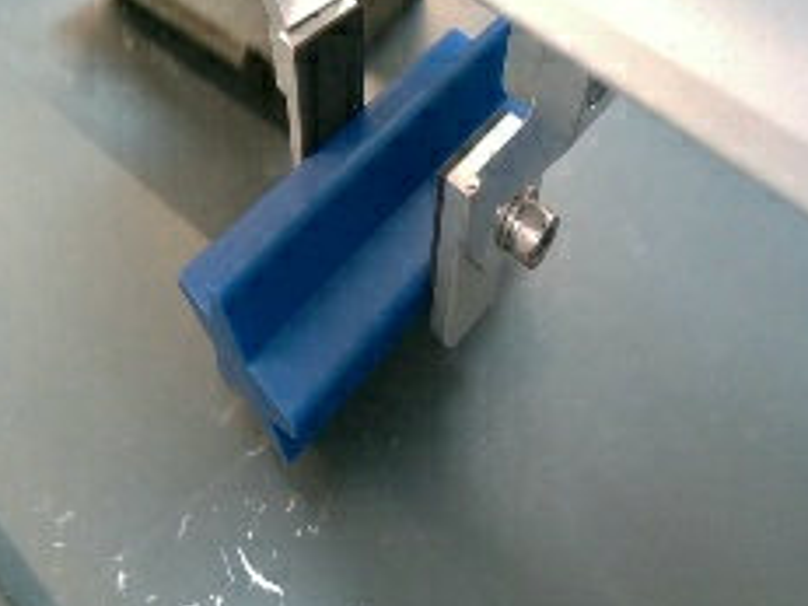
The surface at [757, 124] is 9.7 centimeters above the table.
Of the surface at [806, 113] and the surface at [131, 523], the surface at [131, 523] is lower.
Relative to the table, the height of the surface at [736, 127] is 9.6 centimeters.
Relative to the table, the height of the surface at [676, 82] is 9.6 centimeters.
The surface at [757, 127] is 9.7 centimeters above the table.
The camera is 13.6 centimeters above the table.
